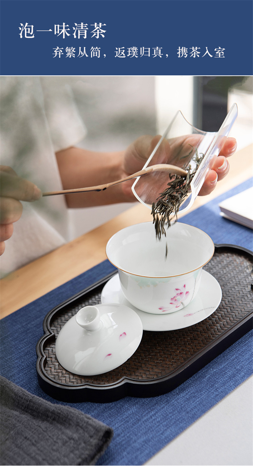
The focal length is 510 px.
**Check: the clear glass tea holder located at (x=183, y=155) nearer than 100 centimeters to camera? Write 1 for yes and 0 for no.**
1

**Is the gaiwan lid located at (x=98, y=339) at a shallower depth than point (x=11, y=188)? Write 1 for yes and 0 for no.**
0

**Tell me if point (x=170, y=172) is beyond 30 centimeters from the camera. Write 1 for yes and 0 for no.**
1

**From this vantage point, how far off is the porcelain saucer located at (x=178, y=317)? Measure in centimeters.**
48.1 centimeters.

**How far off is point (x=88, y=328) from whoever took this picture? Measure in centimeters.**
43.6 centimeters.

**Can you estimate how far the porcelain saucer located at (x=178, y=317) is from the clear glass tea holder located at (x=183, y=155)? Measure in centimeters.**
16.2 centimeters.

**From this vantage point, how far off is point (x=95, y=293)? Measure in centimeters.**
54.8 centimeters.

